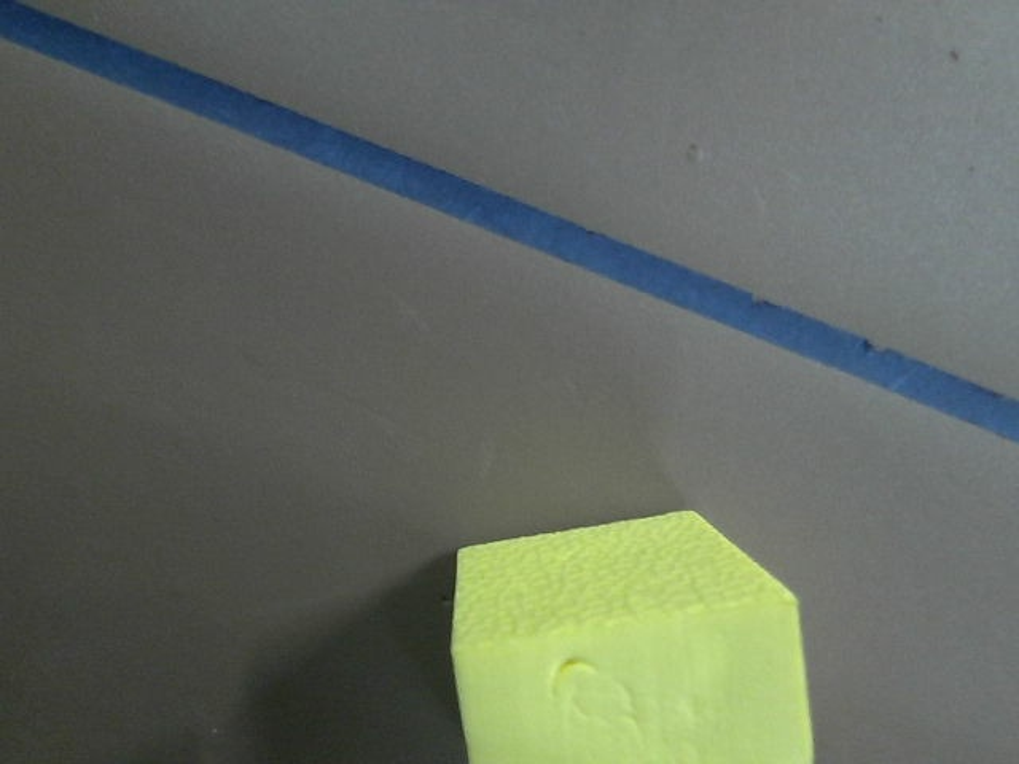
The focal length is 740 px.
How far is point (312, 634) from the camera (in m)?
0.19
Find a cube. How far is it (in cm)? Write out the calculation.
Pixel: (616, 643)
Edges: (452, 637), (800, 637)
Span in pixels = 800 - 452 = 348 px
Physical span ≈ 6.0 cm
Depth = focal length * physical span / span in pixels = 740 * 6.0 / 348 = 12.8 cm
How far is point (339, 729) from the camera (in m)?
0.19
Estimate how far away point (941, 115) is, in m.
0.19
